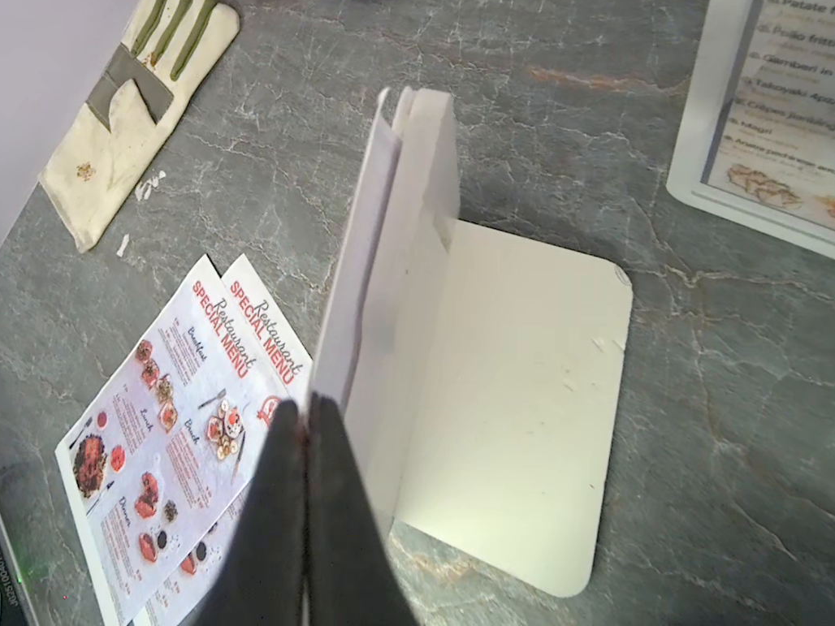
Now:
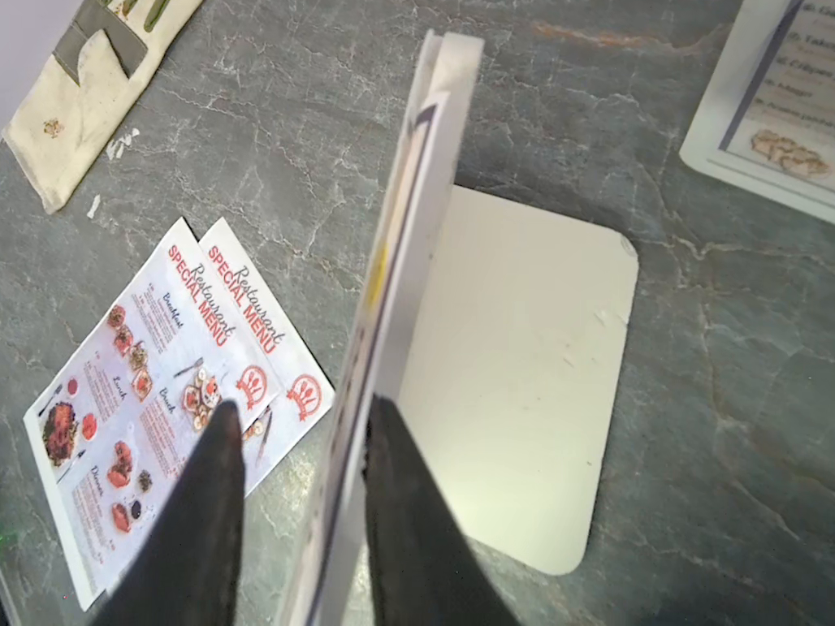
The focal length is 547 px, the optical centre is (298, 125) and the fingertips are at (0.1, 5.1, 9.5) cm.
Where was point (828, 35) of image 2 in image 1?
[774, 79]
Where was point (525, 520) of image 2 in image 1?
[533, 544]
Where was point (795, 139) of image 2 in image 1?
[765, 172]
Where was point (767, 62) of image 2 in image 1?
[729, 103]
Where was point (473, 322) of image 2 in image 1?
[479, 351]
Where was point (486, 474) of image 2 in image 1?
[494, 499]
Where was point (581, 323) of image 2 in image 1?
[580, 350]
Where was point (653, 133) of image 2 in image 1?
[643, 168]
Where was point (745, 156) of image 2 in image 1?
[724, 188]
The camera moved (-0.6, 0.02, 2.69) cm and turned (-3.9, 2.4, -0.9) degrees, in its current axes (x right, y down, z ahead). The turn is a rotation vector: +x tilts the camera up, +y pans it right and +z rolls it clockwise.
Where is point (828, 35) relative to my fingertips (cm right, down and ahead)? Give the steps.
Match in image 1: (774, 79)
Lens distortion: small
Without the rotation = (774, 79) rotated by (3.9, -2.4, 0.9) degrees = (739, 51)
Disparity in x = 739 - 828 = -89 px
Pixels from centre = 739 - 298 = 441 px
Depth = (focal length * move right - pixels from centre * move ahead) / disparity = (547 * (-0.6) - 441 * 2.69) / (-89) = (-328.2 - 1186.29) / (-89) = -1514.49 / (-89) = 17.0 cm
Right of the camera ~ 16.5 cm
Down from the camera ~ -2.6 cm
Offset = (right, down, depth) - fingertips = (16.5, -2.6, 17.0) - (0.1, 5.1, 9.5) = (16.4, -7.7, 7.5) cm
Is that point where the fingertips would close? no
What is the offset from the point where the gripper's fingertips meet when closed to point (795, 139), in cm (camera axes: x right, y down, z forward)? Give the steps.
Match in image 1: (765, 172)
Lens distortion: small
Without the rotation = (765, 172) rotated by (3.9, -2.4, 0.9) degrees = (725, 141)
Disparity in x = 725 - 795 = -70 px
Pixels from centre = 725 - 298 = 427 px
Depth = (focal length * move right - pixels from centre * move ahead) / disparity = (547 * (-0.6) - 427 * 2.69) / (-70) = (-328.2 - 1148.63) / (-70) = -1476.83 / (-70) = 21.1 cm
Right of the camera = (x - centre x) * depth / focal length = (795 - 298) * 21.1 / 547 = 19.2 cm
Down from the camera = (y - centre y) * depth / focal length = (139 - 125) * 21.1 / 547 = 0.5 cm
Offset = (right, down, depth) - fingertips = (19.2, 0.5, 21.1) - (0.1, 5.1, 9.5) = (19.1, -4.6, 11.6) cm
Is that point where the fingertips would close? no
